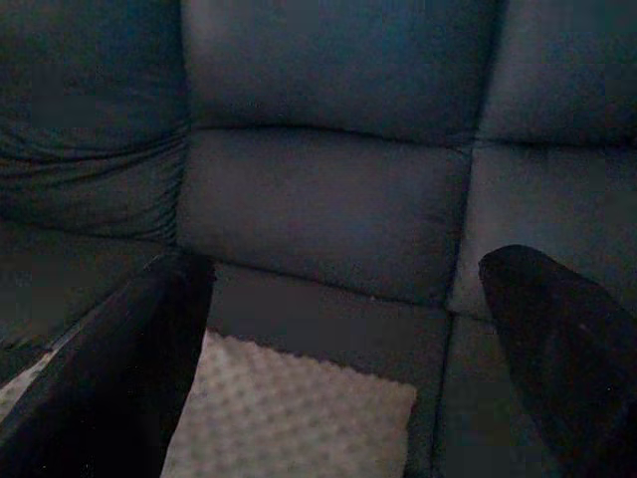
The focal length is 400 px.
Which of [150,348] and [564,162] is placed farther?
[564,162]

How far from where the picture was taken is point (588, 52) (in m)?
0.49

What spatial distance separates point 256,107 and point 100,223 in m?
0.40

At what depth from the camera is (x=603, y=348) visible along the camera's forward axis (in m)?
0.06

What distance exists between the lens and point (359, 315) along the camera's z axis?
62.5cm

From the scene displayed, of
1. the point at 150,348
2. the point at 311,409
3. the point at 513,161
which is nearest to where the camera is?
the point at 150,348

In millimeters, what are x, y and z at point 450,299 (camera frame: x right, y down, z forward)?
(204, 100, 629)

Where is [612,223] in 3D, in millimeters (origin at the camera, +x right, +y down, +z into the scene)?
(384, -16, 526)

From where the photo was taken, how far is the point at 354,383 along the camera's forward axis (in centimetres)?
47.0

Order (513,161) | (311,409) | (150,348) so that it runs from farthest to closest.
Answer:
(513,161) → (311,409) → (150,348)

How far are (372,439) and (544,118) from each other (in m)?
0.47

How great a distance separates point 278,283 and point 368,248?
0.543 ft

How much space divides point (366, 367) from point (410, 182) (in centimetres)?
28.3

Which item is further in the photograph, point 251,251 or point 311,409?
point 251,251

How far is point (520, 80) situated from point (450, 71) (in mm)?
92

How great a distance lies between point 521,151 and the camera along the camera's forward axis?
1.871 feet

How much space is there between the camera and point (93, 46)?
0.67m

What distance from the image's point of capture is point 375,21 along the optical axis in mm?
552

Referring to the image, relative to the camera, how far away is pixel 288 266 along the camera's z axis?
696 millimetres

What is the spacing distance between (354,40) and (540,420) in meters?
0.58

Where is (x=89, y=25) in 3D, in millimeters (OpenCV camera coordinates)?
(-381, -346, 659)

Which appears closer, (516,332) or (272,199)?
(516,332)

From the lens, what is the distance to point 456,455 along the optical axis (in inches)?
16.83
